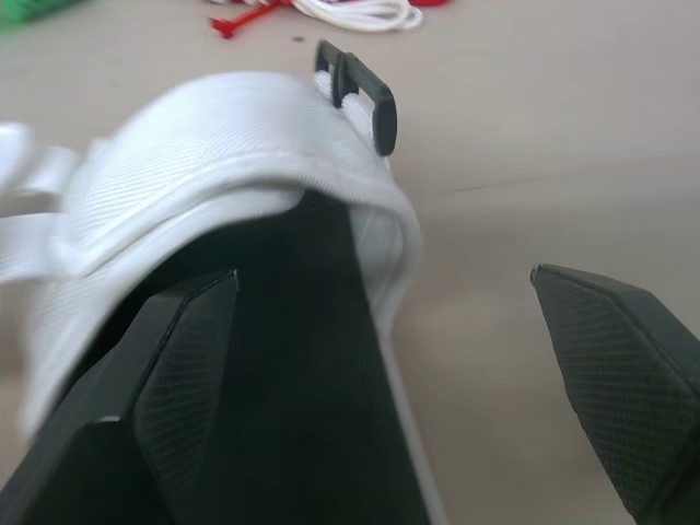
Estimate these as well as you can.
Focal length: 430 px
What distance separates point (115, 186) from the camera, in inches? 4.1 in
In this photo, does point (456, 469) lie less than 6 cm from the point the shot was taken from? nope
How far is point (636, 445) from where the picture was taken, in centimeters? 6.6 cm
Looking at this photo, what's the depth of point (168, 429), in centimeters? 6.3 cm
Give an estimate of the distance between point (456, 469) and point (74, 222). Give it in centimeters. 11.1 cm
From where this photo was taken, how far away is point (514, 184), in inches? 6.9 in
